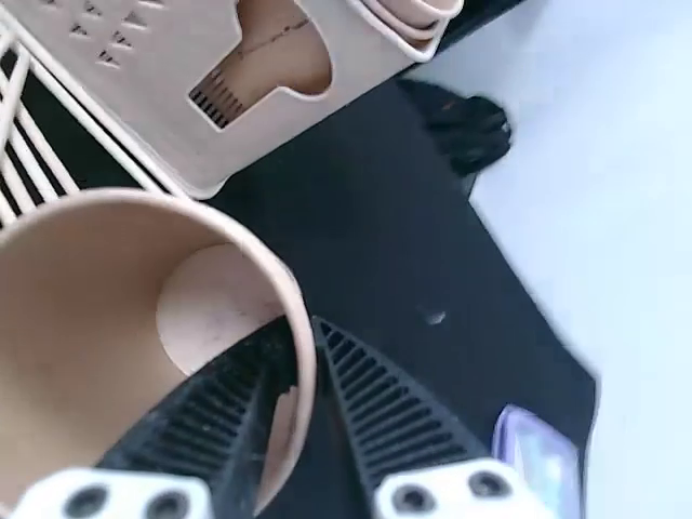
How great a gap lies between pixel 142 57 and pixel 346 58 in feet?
0.32

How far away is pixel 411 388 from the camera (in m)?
0.10

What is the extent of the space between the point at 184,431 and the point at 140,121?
0.693 feet

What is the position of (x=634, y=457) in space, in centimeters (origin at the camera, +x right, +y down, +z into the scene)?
(42.4, 29.6, 70.8)

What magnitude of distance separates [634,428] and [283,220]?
2.204 ft

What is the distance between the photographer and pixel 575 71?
40.31 inches

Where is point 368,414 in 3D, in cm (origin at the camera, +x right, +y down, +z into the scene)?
(0.6, 3.2, 9.7)

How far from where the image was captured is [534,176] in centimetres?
101.1

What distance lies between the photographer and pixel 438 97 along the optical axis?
1.30 meters

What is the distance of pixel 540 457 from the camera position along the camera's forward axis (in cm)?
44.5

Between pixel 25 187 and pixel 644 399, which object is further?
pixel 644 399

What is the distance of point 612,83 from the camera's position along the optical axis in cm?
94.8

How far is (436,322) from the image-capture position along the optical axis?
409mm

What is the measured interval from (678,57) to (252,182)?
89.7 centimetres

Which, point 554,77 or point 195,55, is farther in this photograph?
point 554,77

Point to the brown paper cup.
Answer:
(120,314)

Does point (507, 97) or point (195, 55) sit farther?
point (507, 97)

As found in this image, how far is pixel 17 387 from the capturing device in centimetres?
13.7
